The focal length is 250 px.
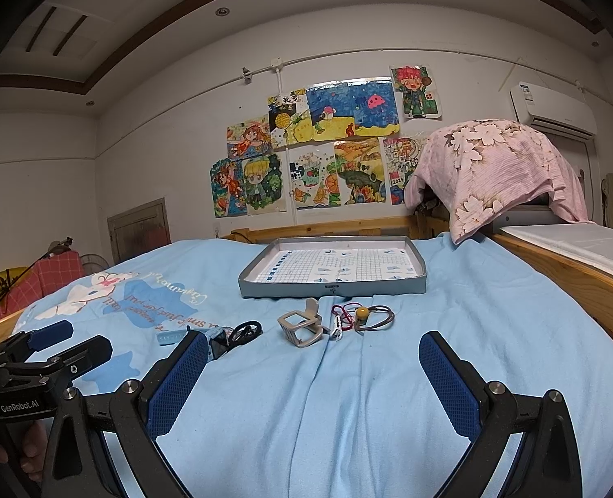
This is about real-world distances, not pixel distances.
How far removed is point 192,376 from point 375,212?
1.34 metres

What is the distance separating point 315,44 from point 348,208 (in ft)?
3.60

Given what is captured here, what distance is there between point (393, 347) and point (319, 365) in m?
0.08

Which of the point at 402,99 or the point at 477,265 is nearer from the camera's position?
the point at 477,265

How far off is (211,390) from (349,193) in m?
1.27

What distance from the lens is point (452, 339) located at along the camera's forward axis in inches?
8.45

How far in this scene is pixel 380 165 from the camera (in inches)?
50.27

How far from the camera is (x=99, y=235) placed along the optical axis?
1961 millimetres

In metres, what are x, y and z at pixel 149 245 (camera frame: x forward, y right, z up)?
(1.800, -1.306, 0.039)

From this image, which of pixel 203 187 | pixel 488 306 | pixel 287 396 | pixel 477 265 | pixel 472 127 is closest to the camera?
pixel 287 396

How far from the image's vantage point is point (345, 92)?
1.24m

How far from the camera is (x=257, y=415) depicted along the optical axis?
16.7cm

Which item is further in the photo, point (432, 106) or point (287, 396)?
point (432, 106)

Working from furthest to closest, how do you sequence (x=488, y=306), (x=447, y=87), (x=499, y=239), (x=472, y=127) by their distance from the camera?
(x=447, y=87)
(x=472, y=127)
(x=499, y=239)
(x=488, y=306)

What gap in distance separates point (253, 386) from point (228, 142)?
1.56m

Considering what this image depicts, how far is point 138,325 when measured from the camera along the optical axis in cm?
32.5

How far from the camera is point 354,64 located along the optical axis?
118.1 centimetres

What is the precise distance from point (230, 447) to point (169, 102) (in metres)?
2.14

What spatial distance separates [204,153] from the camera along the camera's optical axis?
4.970 ft

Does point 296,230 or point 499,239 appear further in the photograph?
point 296,230

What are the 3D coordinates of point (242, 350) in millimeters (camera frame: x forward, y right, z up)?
(283, -79, -122)

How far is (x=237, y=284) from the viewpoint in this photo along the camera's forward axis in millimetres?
528

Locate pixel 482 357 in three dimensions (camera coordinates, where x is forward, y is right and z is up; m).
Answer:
(0.172, 0.161, -0.097)
